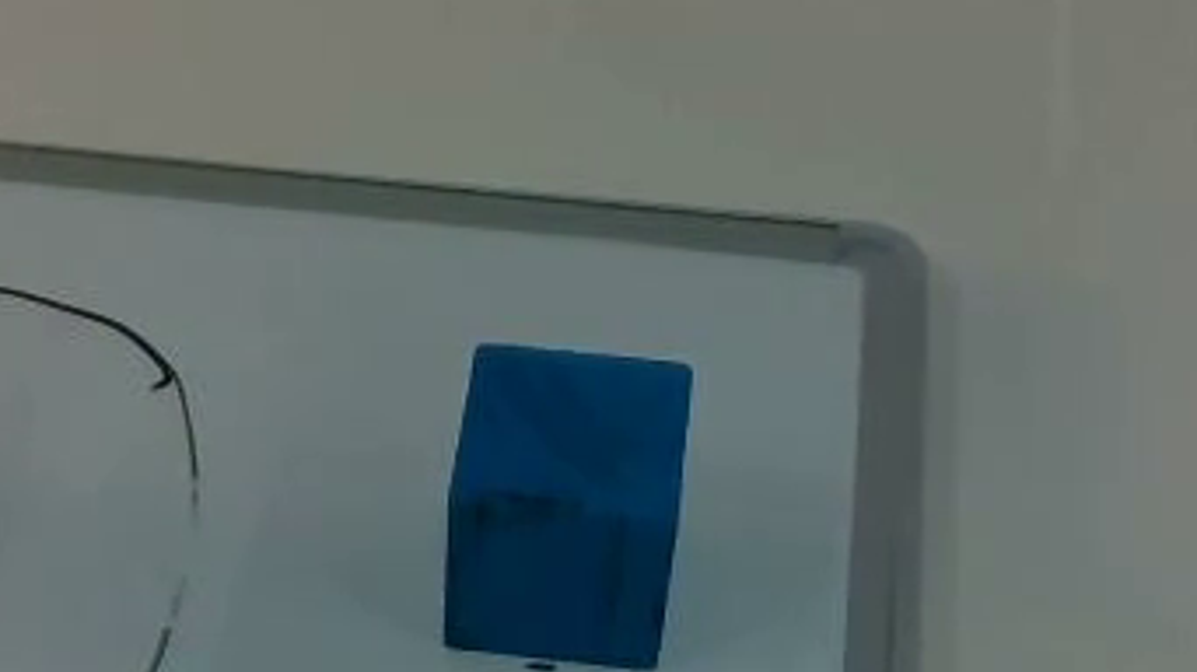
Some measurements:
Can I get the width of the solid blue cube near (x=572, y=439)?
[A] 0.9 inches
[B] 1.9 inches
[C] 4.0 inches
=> B
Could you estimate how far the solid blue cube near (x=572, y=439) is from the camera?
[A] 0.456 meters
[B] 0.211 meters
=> A
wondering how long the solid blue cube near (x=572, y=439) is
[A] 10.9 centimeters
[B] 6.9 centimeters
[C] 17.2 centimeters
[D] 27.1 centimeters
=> B
